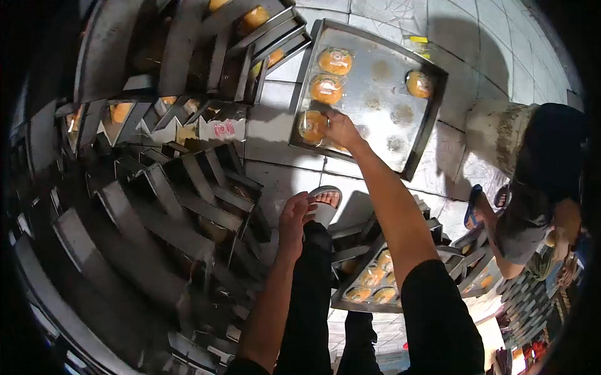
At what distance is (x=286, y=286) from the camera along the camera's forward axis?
0.377 meters

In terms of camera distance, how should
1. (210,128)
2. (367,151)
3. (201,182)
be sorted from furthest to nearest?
(210,128) → (201,182) → (367,151)

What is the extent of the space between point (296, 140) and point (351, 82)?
10.67 inches

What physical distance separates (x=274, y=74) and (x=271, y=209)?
565mm

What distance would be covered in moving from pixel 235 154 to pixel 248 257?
37.4 cm

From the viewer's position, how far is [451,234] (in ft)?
2.428

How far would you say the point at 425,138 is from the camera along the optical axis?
559 mm

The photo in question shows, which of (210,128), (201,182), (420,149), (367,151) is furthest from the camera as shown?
(210,128)

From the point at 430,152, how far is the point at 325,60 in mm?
513

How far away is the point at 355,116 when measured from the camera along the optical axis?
1.944ft

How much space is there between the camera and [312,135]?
0.621 m

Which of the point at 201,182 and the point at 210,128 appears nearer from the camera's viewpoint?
the point at 201,182

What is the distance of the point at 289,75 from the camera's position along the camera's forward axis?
0.697 metres

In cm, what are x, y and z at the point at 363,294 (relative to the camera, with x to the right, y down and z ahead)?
(27.2, 45.5, 70.4)

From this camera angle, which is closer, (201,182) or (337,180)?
(201,182)

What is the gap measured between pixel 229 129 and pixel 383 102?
0.558 metres

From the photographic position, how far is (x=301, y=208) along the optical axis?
0.429m

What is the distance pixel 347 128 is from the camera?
17.25 inches

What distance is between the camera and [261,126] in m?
0.643

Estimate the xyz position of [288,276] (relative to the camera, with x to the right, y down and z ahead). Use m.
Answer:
(-0.025, 0.190, 0.382)

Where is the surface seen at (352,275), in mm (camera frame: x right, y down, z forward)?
(206, 337, 674)

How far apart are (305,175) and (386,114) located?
0.371 meters
